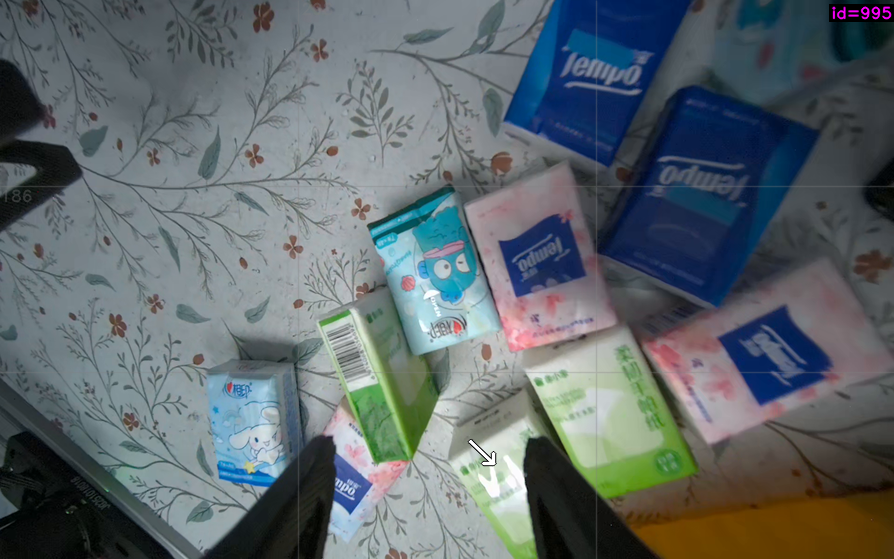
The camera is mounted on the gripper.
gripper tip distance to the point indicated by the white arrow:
9 cm
